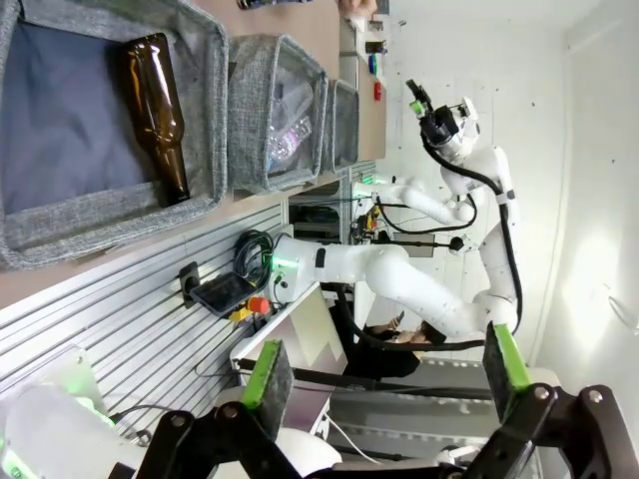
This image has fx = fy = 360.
Relative to the camera, the surface at column 571, row 234 sits at a depth of two hundred eighty-four centimetres.
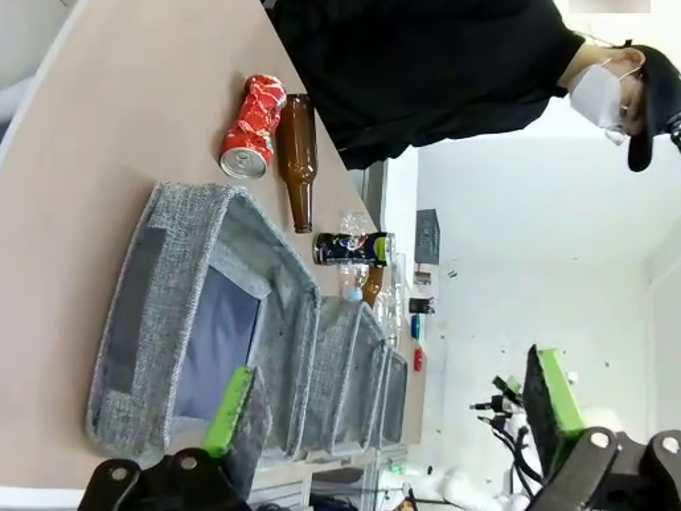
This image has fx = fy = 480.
Relative to the camera, the surface at column 667, row 269 sits at a depth of three hundred nine centimetres.
